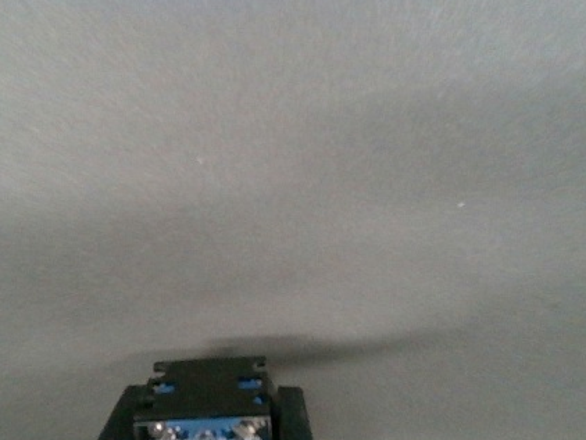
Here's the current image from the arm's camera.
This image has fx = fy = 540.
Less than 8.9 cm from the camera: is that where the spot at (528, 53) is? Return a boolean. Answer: False
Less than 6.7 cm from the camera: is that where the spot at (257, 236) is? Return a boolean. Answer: False
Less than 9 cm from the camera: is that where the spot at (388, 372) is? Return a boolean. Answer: False
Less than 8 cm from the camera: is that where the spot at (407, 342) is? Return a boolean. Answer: False
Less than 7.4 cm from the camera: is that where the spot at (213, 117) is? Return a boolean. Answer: False
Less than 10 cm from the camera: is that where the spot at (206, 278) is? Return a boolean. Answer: False
